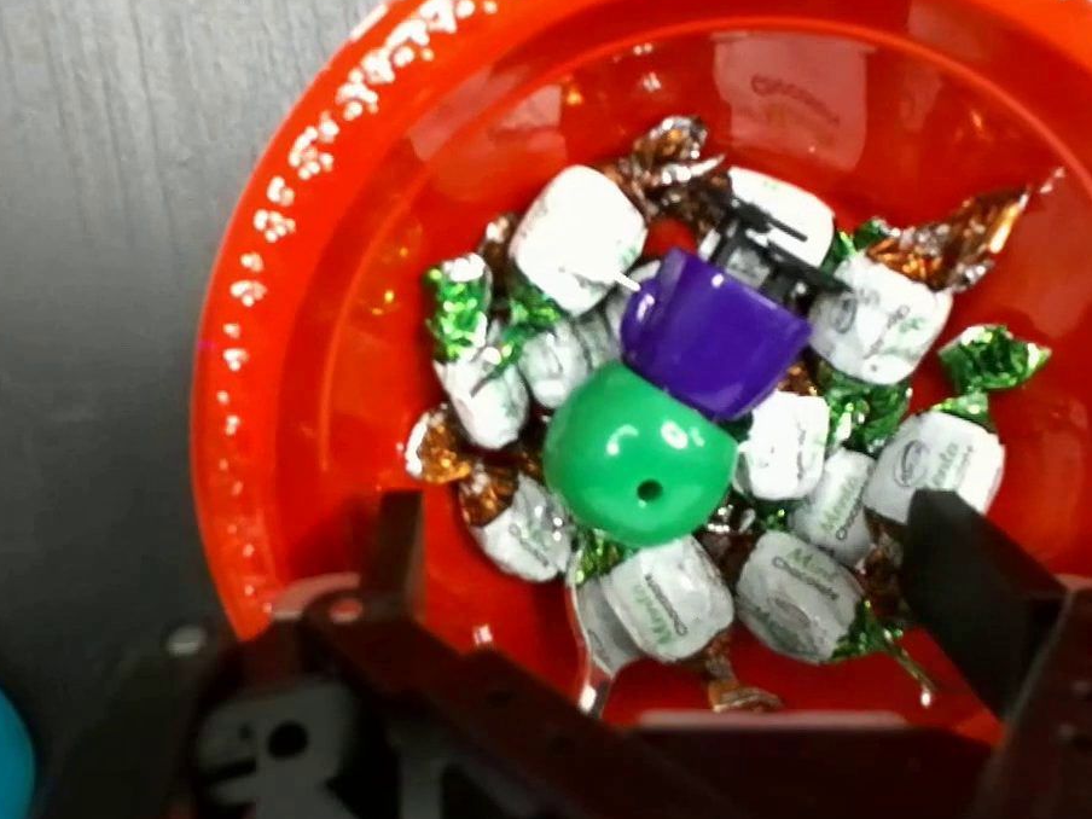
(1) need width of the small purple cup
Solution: 2.9 cm
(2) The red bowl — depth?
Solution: 15.4 cm
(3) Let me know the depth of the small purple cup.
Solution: 14.5 cm
